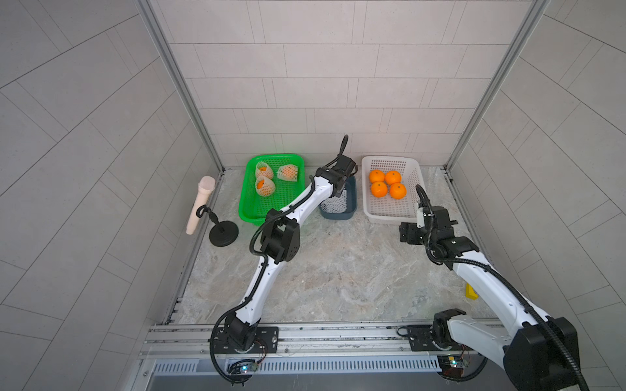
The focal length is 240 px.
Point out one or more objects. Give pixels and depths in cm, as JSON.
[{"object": "netted orange middle left", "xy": [265, 186], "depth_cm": 104.5}, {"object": "orange front right", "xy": [374, 175], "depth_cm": 113.2}, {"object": "netted orange front left", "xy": [379, 189], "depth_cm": 107.8}, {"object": "white plastic basket", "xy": [387, 210], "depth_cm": 105.7}, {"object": "green plastic basket", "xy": [254, 207], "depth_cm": 105.7}, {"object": "aluminium rail frame", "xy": [339, 356], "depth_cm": 72.0}]
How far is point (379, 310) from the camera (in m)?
0.805
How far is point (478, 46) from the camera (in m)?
0.836
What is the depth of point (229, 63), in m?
0.873
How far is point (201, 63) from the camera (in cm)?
87.4
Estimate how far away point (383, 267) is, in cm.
90.0
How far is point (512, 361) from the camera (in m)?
0.431
